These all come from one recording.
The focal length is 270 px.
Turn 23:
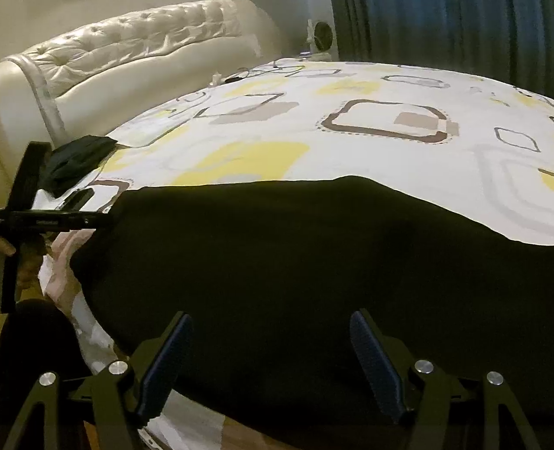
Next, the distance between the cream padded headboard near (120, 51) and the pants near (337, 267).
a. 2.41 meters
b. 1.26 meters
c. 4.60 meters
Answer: b
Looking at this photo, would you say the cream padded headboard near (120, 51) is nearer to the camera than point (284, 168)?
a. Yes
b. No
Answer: b
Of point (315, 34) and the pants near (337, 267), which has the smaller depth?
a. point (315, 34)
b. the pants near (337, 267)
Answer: b
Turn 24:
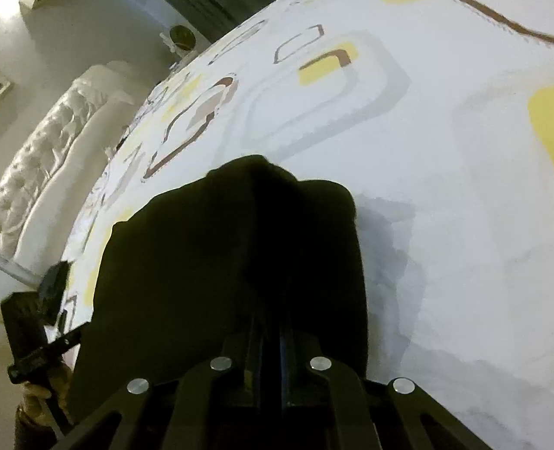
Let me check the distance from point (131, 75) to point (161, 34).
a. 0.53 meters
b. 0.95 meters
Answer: b
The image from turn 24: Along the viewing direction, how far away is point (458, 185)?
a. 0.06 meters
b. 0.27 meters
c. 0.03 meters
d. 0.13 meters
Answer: d
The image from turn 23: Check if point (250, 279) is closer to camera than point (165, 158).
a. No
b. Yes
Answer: b
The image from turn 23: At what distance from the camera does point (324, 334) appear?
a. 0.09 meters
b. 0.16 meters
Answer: b
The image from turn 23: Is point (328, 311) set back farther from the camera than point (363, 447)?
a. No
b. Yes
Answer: b
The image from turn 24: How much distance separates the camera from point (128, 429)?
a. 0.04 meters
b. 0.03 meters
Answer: a
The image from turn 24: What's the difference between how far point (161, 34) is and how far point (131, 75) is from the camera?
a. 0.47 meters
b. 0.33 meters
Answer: a
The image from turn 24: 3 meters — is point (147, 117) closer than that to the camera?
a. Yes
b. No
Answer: a
